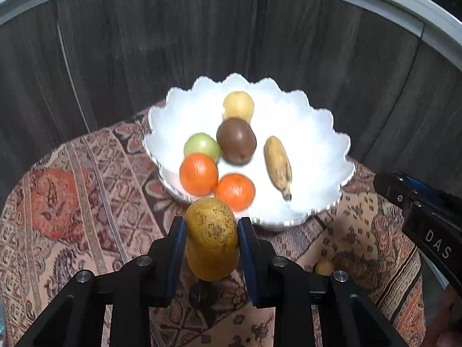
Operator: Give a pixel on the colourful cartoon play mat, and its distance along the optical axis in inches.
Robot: I'd need a view that shows the colourful cartoon play mat, and this one doesn't.
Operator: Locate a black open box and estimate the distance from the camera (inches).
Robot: I don't see any black open box in this image.
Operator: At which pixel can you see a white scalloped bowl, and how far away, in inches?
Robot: <311, 129>, 12.2 inches
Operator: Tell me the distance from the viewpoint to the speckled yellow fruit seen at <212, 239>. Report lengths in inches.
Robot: Approximately 4.2 inches.
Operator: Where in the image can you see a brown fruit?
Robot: <236, 141>
